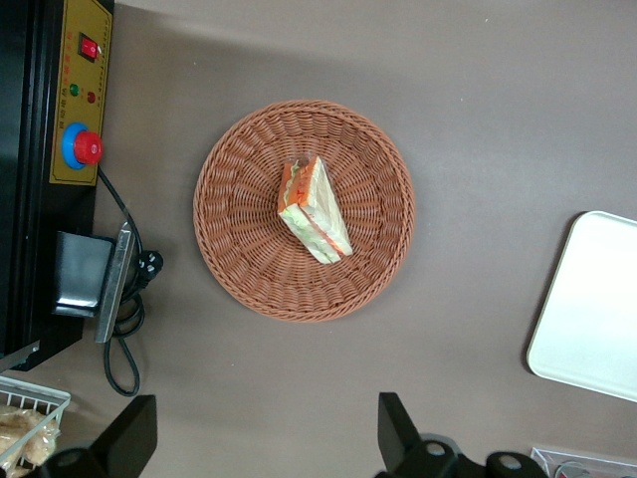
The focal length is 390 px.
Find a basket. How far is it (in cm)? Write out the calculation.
Position in the image: (255, 258)
Edges: (194, 211), (414, 211)
Size in the image = 414 − 194 = 220 px
Physical size ≈ 29.1 cm
Distance from the camera = focal length × physical size / size in the image = 390 × 29.1 / 220 = 51.6 cm
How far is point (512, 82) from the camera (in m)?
0.548
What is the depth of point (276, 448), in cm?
60.4
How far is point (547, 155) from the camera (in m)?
0.561
